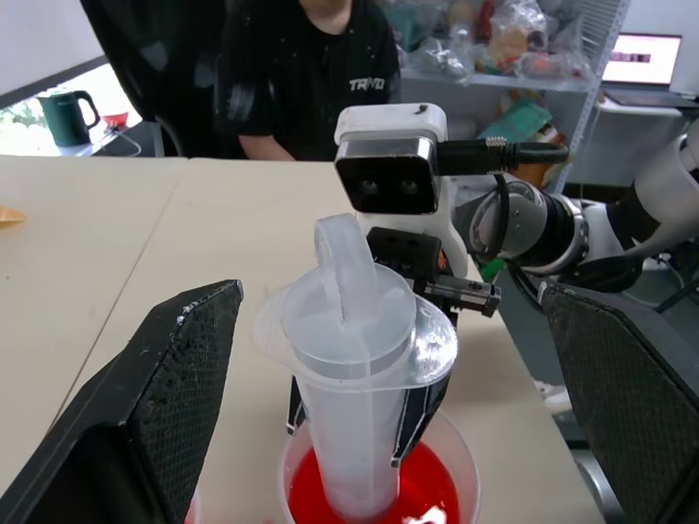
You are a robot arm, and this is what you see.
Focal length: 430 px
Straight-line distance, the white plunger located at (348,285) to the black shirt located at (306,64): 94 cm.
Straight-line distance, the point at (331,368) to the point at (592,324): 7 cm.
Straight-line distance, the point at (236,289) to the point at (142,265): 41 cm.
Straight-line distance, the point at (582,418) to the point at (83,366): 38 cm.
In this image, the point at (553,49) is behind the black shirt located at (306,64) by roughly 45 cm.
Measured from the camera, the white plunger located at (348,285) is 13 cm away.
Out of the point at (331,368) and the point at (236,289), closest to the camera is the point at (236,289).
